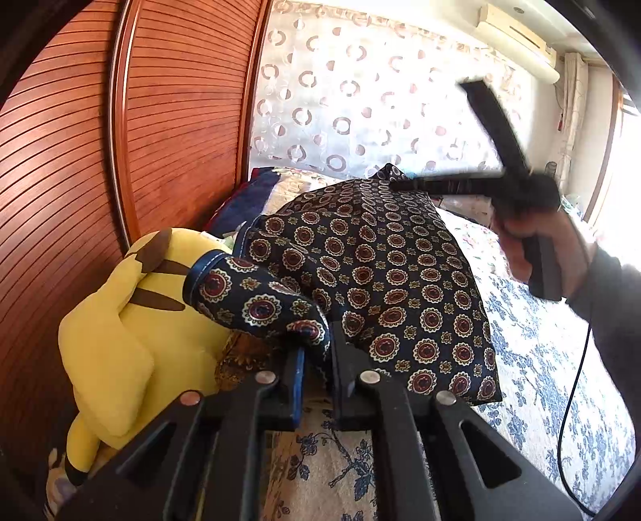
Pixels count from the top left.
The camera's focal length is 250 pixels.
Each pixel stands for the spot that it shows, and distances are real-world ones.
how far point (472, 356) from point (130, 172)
66.3 cm
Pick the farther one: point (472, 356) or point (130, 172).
point (130, 172)
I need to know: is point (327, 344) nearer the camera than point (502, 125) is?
yes
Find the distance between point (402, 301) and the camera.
13.6 cm
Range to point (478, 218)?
189.8 cm
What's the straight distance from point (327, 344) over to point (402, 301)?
6.2 cm
